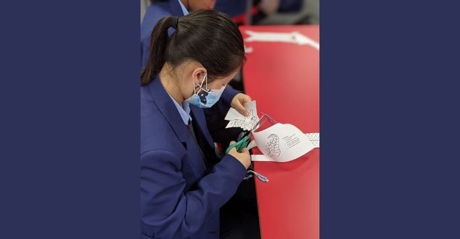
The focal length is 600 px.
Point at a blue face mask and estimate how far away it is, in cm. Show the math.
Pixel: (204, 95)
Endpoints: (185, 101), (224, 88)
Size in pixels = √((224 − 185)² + (101 − 88)²) = 41 px
True size ≈ 10.4 cm
Distance from the camera = focal length × true size ÷ size in pixels = 600 × 10.4 ÷ 41 = 152.2 cm
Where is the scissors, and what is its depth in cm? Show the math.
Pixel: (245, 138)
Endpoints: (228, 153), (265, 115)
Size in pixels = √((265 − 228)² + (153 − 115)²) = 53 px
True size ≈ 14.2 cm
Distance from the camera = focal length × true size ÷ size in pixels = 600 × 14.2 ÷ 53 = 160.8 cm
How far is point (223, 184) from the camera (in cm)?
148.6
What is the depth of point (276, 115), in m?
1.859
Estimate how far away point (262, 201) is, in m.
1.543
